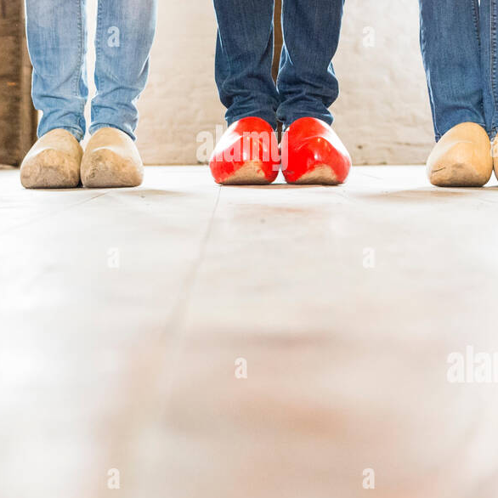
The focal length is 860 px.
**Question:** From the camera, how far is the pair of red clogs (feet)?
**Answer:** 4.5 ft

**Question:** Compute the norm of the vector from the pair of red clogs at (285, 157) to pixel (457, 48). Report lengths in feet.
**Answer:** 1.0 ft

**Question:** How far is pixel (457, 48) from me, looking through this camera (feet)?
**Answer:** 4.3 ft

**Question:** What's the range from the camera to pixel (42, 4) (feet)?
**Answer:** 4.3 ft

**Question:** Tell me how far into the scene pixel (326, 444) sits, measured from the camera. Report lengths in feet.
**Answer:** 2.0 ft

